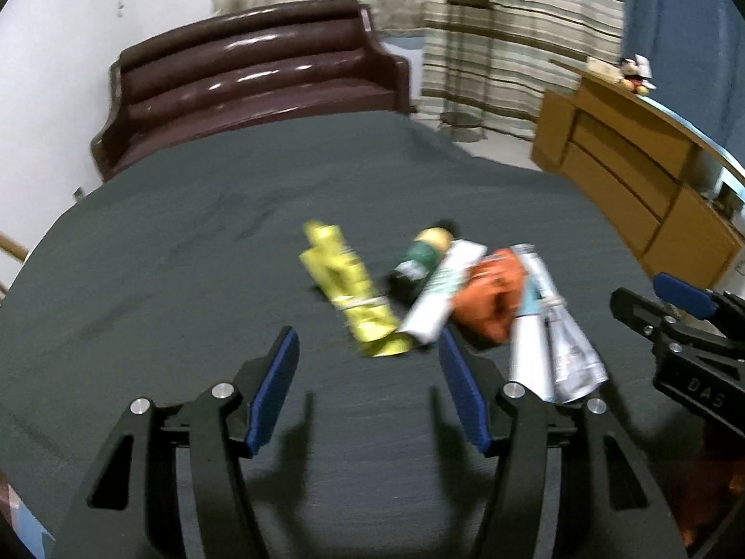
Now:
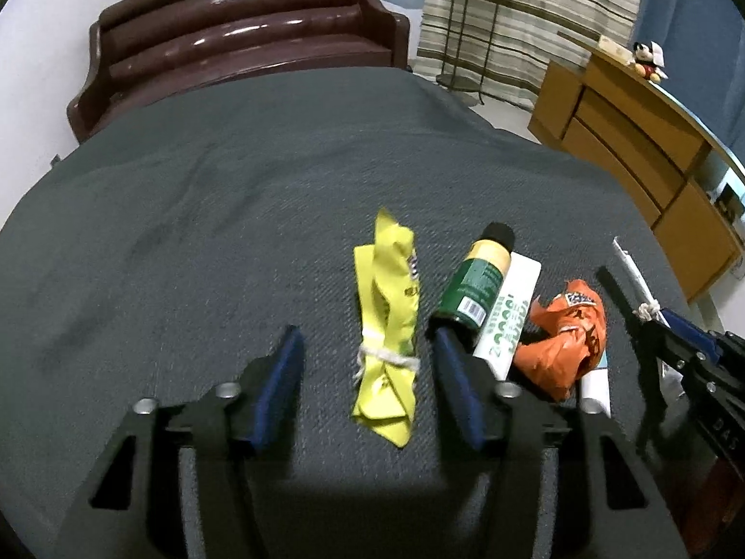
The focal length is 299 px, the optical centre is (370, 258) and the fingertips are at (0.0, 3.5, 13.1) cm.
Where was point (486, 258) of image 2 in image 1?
[425, 242]
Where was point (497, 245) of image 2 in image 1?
[441, 230]
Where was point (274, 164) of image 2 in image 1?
[277, 194]
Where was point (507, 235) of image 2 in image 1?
[452, 225]
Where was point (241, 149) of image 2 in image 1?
[252, 182]
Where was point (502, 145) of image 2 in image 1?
[469, 168]
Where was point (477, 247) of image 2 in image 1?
[423, 233]
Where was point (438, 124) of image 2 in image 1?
[416, 158]
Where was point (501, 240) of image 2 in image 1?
[446, 227]
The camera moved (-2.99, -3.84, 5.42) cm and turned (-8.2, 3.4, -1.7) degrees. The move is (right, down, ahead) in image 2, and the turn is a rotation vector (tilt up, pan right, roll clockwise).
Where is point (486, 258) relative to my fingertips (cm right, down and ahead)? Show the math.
Same point in image 1: (425, 242)
Lens distortion: small
Corrected for the turn = (425, 242) rotated by (8.2, -3.4, 1.7) degrees = (409, 200)
Parallax in x = 409 − 486 = -77 px
Pixels from centre = 409 − 370 = 39 px
Depth = (focal length × move right − pixels from centre × move ahead) ÷ parallax = (299 × (-2.99) − 39 × 5.42) ÷ (-77) = (-894.01 − 211.38) ÷ (-77) = -1105.39 ÷ (-77) = 14.4 cm
Right of the camera ≈ 5.8 cm
Down from the camera ≈ 0.0 cm
Offset = (right, down, depth) − fingertips = (5.8, 0.0, 14.4) − (0.0, 3.5, 13.1) = (5.8, -3.5, 1.3) cm
If I closed now, would that point be between the fingertips? no
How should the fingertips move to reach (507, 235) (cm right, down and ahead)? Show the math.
Same point in image 1: (452, 225)
Lens distortion: too large to triangulate
Estimated depth ≈ 15.0 cm
Right of the camera ≈ 7.4 cm
Down from the camera ≈ -1.3 cm
Offset = (right, down, depth) − fingertips = (7.4, -1.3, 15.0) − (0.0, 3.5, 13.1) = (7.4, -4.8, 1.9) cm
If I closed now, would that point be between the fingertips? no
